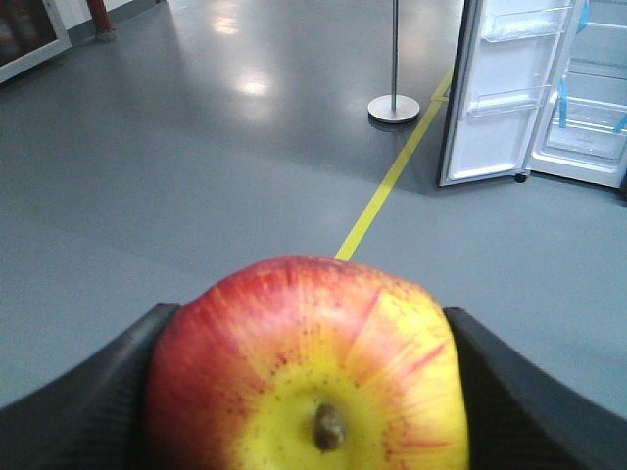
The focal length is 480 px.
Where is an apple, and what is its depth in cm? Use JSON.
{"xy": [312, 362], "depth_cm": 9.0}
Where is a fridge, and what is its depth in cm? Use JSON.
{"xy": [539, 92], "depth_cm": 176.3}
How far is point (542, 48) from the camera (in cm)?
166.0
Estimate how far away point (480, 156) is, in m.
1.935
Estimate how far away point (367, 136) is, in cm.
241.9
